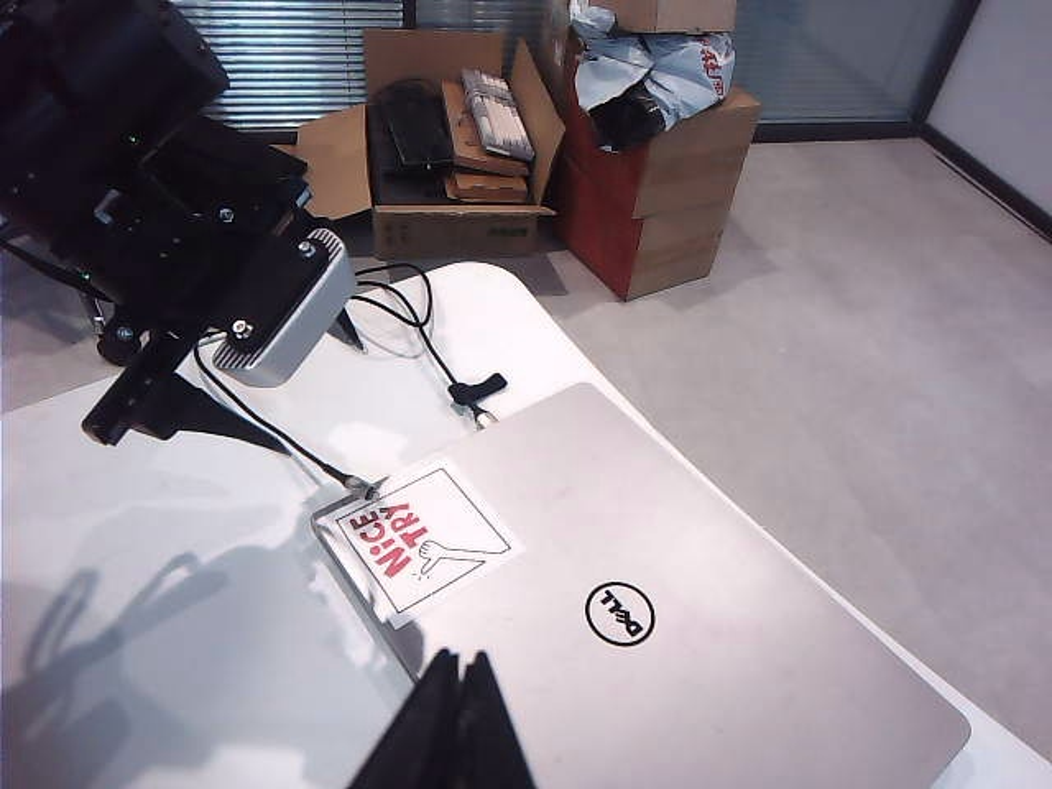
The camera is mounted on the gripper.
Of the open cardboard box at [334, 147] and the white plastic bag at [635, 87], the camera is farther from the open cardboard box.
